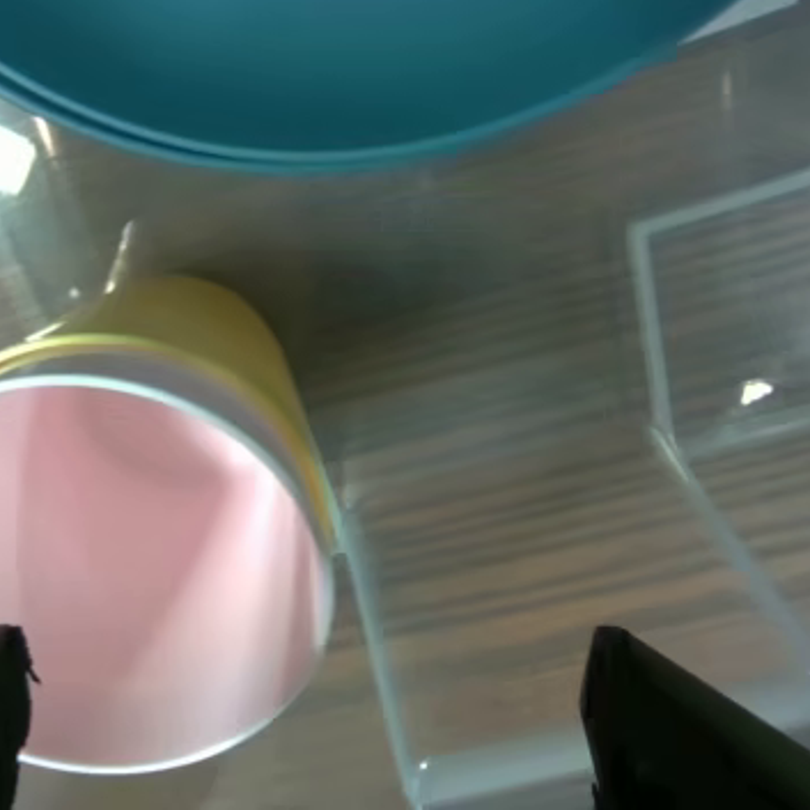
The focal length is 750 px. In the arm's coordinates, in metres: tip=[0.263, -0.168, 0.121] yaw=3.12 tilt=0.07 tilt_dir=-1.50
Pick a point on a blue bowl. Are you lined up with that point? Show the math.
Blue bowl: at (108, 74)
Where the gripper would land: (312, 343)
Error right in the image: about -0.044 m
Error up in the image: about 0.071 m
Image right, in the arm's axes = (cos(yaw), sin(yaw)) = (cos(3.12), sin(3.12)) = (-1.000, 0.022)
Image up, in the arm's axes = (-sin(yaw), cos(yaw)) = (-0.022, -1.000)
Move = error right * image right + error up * image up = -0.044 * (-1.000, 0.022) + 0.071 * (-0.022, -1.000) = (0.042, -0.072) m
New position = tip + move = (0.263, -0.168) + (0.042, -0.072) = (0.305, -0.240) m
Distance to move = sqrt(0.042^2 + (-0.072)^2) = 0.083 m
Lined up (within 0.02 m)? 0.083 >= 0.02, so no
